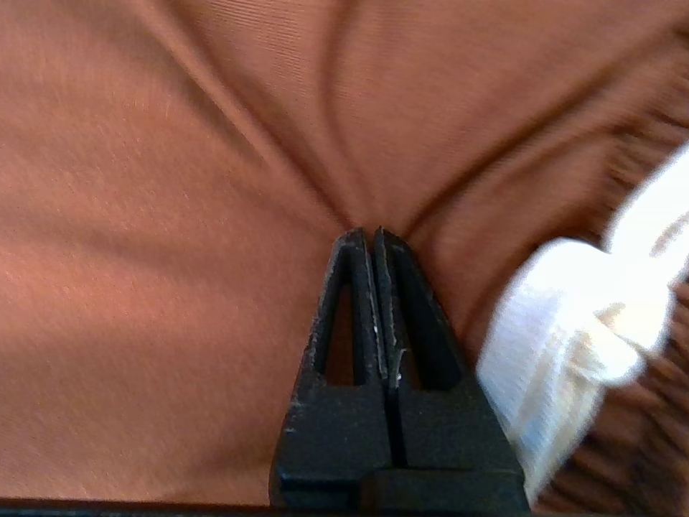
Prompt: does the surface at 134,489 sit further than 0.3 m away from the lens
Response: no

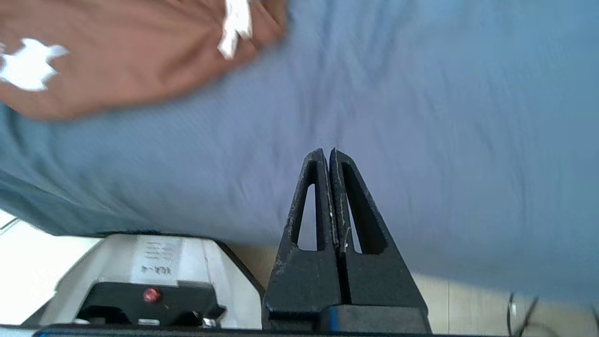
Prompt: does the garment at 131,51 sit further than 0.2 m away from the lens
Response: yes

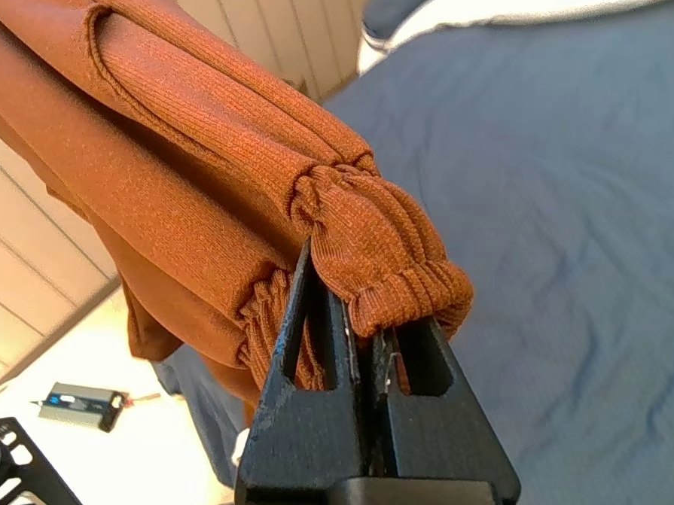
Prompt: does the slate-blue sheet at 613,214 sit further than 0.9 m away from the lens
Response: no

